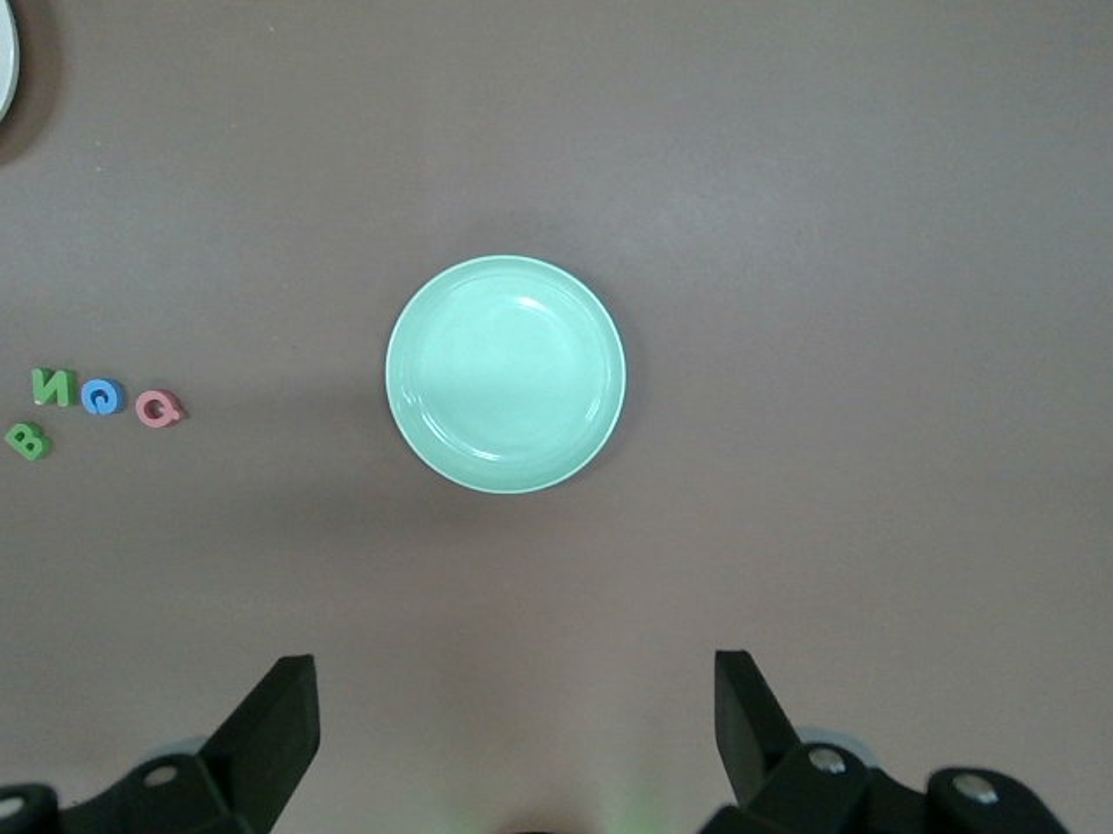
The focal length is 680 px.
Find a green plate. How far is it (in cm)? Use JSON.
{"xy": [505, 355], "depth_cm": 57.4}
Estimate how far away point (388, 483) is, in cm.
59.8
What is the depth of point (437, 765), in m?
0.652
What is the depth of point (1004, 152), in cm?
54.4
